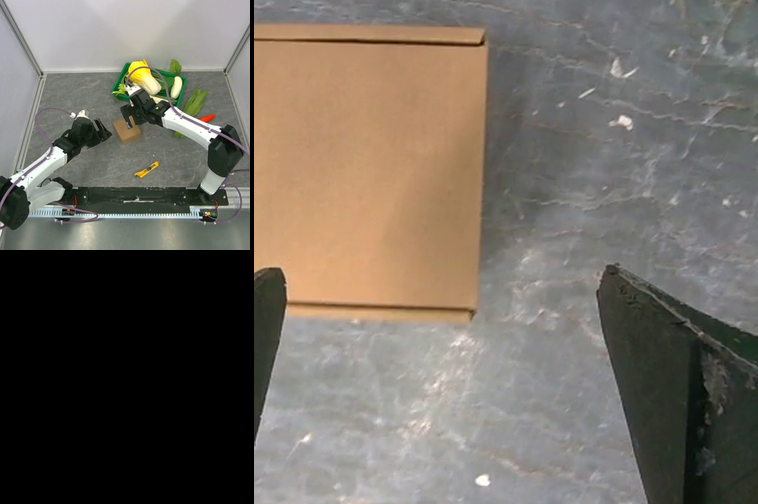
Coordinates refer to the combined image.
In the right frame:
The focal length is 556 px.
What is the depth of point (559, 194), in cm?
27.1
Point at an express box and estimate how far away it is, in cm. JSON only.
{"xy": [352, 165], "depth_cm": 21.1}
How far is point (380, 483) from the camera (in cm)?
30.2
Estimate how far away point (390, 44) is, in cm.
20.2
